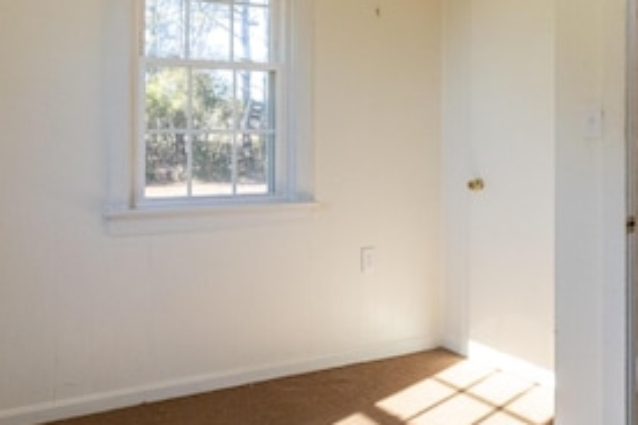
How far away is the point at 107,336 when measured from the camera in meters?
3.01

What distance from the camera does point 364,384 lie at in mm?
3450

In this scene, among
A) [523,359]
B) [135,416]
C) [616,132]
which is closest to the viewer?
[616,132]

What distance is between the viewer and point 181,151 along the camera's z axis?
10.5ft

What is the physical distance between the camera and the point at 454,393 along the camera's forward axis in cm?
336

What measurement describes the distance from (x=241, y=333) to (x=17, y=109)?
1.46m

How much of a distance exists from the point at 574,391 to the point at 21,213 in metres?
2.27

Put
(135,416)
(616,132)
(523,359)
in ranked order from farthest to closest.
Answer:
(523,359)
(135,416)
(616,132)

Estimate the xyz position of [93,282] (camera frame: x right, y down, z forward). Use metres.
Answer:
(-0.98, 0.30, 2.96)

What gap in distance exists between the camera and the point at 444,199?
395cm

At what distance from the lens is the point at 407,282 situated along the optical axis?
3908mm

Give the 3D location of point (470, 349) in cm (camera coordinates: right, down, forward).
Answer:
(79, 72, 385)

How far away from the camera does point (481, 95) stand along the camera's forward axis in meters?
3.66

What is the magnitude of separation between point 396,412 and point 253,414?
0.62 m

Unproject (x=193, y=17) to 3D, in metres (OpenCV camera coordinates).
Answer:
(-0.60, -0.92, 3.15)

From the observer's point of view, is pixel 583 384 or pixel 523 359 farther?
pixel 523 359

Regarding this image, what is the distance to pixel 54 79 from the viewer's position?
2.79m

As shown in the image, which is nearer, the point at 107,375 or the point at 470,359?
the point at 107,375

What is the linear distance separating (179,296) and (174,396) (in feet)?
1.48

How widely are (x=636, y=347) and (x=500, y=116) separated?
55.2 inches

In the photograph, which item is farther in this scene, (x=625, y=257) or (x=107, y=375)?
(x=107, y=375)

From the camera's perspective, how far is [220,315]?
331 cm

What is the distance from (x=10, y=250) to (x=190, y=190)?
2.78ft
